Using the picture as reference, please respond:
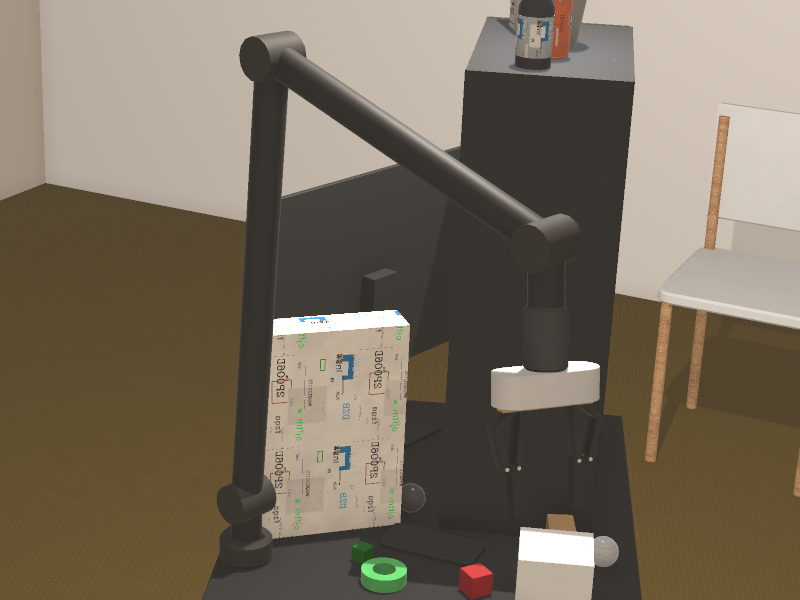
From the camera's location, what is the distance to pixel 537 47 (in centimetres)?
215.5

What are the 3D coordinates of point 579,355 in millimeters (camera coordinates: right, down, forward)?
(247, 76, 2261)

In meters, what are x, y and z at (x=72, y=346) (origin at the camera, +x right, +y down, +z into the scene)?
(-0.942, 0.134, 4.721)

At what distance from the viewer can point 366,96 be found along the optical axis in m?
5.515

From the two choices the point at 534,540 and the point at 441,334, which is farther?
the point at 441,334

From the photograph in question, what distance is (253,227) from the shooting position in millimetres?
2073

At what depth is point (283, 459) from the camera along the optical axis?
228.8 centimetres

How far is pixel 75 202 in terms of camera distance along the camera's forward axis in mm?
6000

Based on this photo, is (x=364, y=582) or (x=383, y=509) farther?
(x=383, y=509)

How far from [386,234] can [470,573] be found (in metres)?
0.610

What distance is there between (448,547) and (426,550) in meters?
0.033

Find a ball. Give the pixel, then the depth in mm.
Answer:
[605, 551], 2271 mm

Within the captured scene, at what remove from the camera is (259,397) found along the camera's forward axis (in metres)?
2.165

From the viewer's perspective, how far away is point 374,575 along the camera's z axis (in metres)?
2.208

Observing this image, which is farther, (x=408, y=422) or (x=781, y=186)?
(x=781, y=186)

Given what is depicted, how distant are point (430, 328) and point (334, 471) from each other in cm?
47.5

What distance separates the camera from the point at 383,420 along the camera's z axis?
231.6 cm

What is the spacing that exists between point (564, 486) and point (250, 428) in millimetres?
468
